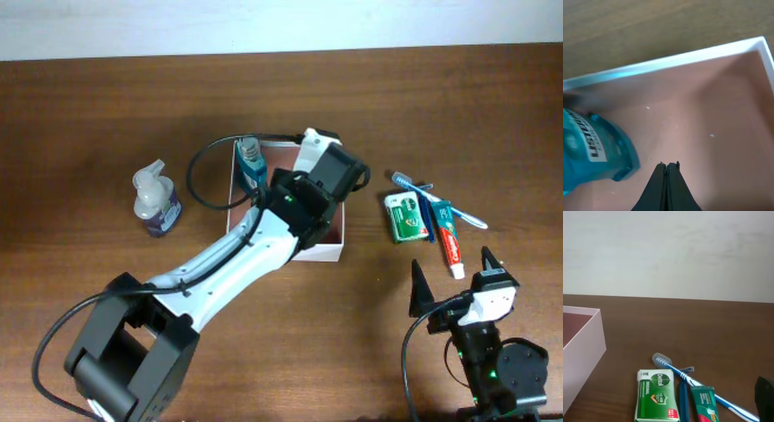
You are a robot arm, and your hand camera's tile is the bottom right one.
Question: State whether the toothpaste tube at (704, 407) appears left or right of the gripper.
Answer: Right.

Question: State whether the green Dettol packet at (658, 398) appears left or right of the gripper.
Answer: Right.

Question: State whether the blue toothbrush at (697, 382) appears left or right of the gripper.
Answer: Right.

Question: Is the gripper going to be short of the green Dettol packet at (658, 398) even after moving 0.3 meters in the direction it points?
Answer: No.

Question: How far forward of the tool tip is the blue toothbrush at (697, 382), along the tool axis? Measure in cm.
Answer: 16.0 centimeters.

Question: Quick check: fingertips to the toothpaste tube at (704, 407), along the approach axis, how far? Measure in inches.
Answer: 4.5 inches.

